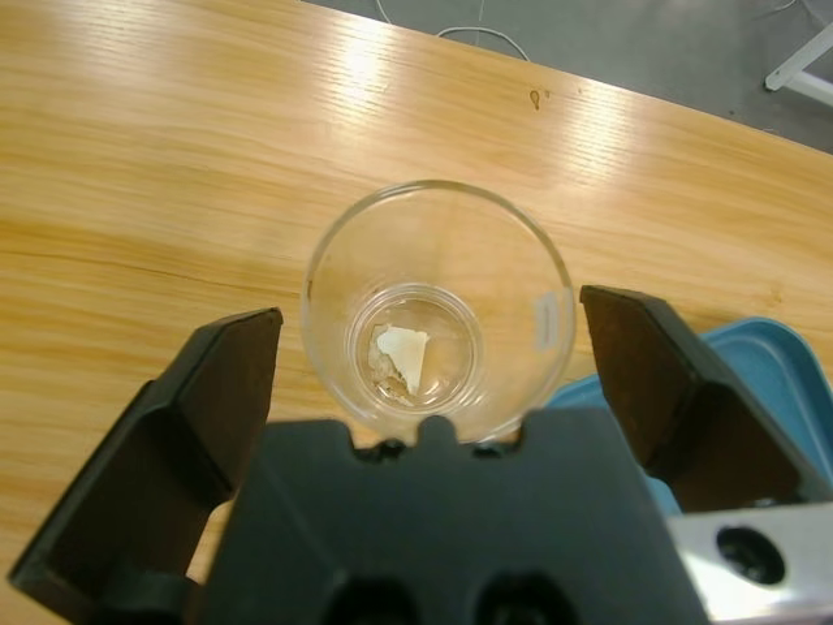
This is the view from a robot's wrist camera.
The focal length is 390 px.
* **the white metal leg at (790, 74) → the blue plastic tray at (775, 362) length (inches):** 65.3
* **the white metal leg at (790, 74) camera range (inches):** 47.1
